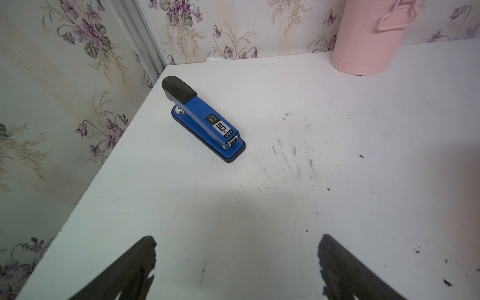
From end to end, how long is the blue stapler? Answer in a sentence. Judging from the image, the blue stapler is about 151 millimetres long.
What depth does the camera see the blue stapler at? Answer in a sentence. Relative to the camera, the blue stapler sits at a depth of 222 millimetres.
